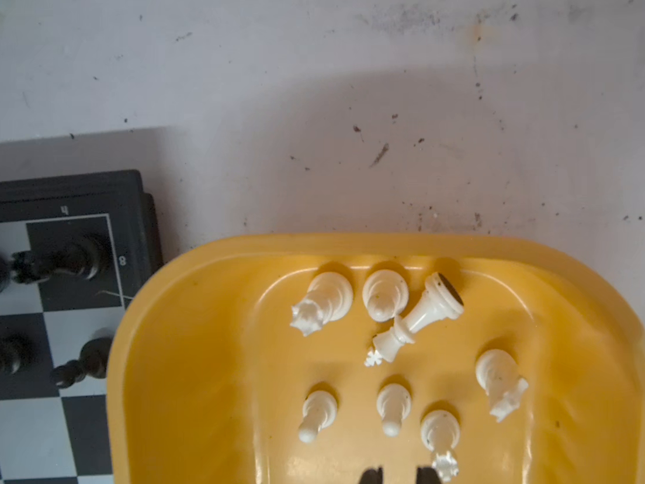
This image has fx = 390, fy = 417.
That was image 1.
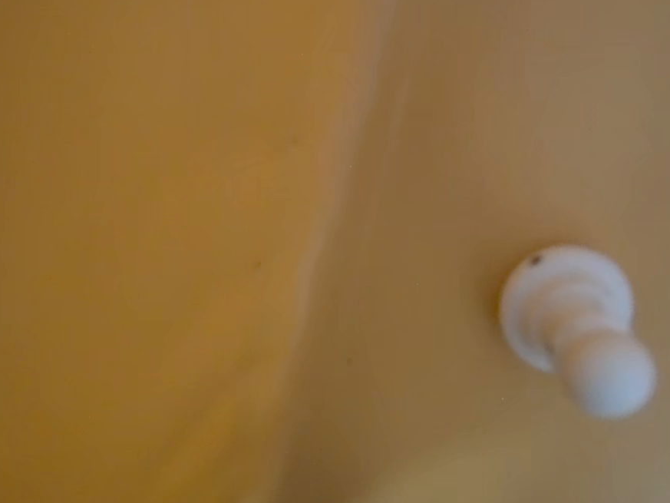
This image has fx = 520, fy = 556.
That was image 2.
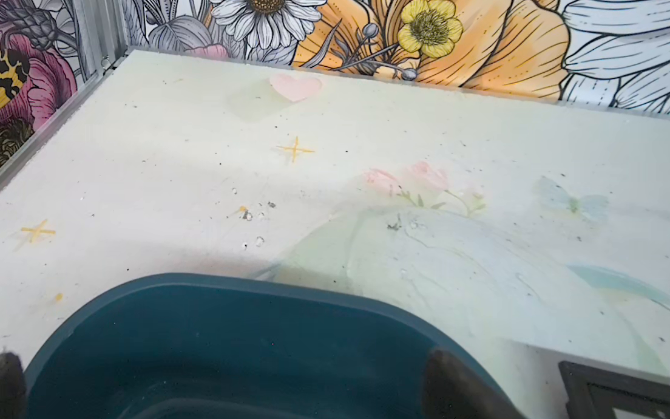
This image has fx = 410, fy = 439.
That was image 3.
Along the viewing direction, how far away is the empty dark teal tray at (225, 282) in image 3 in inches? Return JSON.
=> {"estimate_in": 6.5}
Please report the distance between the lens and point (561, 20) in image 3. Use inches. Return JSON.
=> {"estimate_in": 16.7}
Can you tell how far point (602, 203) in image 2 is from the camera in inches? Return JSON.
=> {"estimate_in": 2.6}
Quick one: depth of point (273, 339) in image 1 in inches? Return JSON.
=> {"estimate_in": 7.2}
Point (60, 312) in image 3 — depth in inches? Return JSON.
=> {"estimate_in": 8.1}
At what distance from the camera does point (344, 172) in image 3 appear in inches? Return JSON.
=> {"estimate_in": 12.8}
